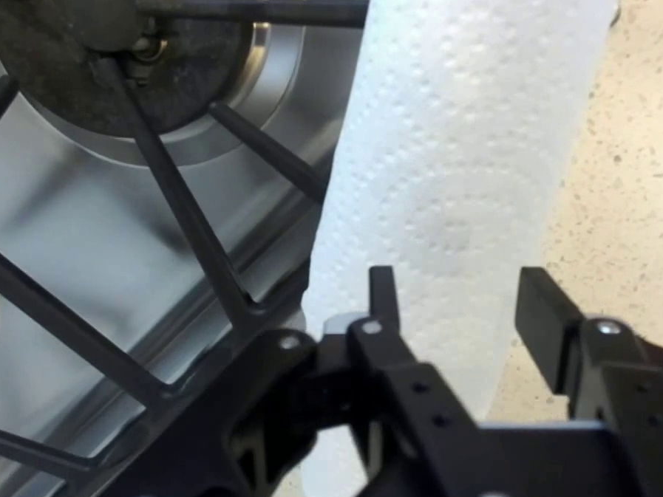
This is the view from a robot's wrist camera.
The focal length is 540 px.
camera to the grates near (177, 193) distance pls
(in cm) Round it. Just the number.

22

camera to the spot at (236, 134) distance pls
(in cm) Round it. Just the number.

21

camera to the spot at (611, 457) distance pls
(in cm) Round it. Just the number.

9

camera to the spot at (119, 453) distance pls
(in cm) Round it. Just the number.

27

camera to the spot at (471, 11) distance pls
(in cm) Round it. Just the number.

15

